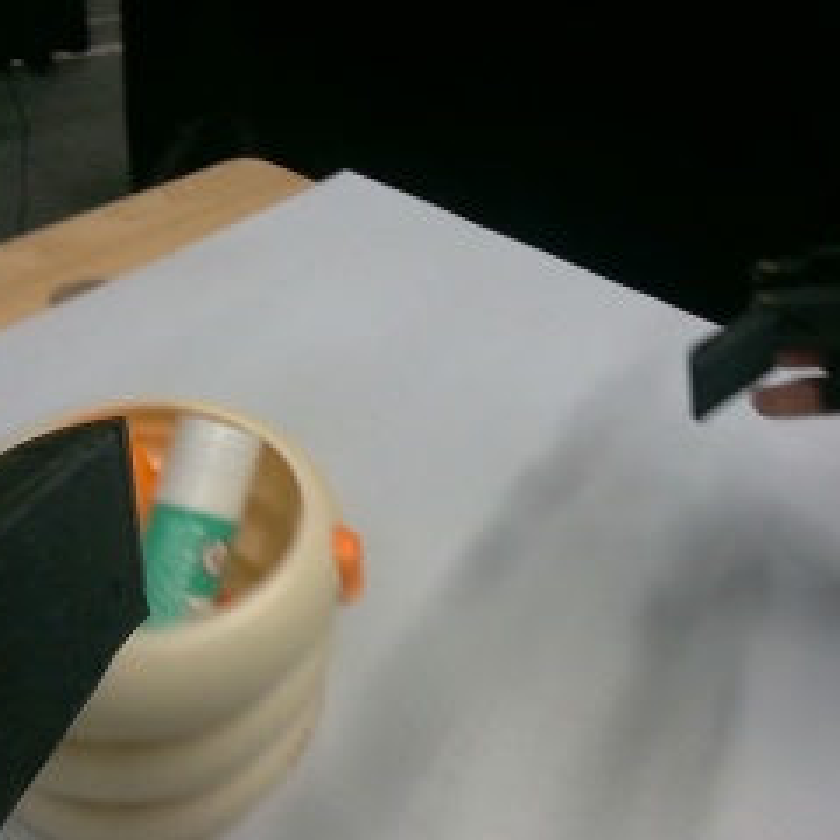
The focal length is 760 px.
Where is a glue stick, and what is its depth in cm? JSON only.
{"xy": [211, 460], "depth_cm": 21.2}
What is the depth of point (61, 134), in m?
1.972
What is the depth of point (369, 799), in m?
0.245
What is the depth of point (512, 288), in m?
0.525
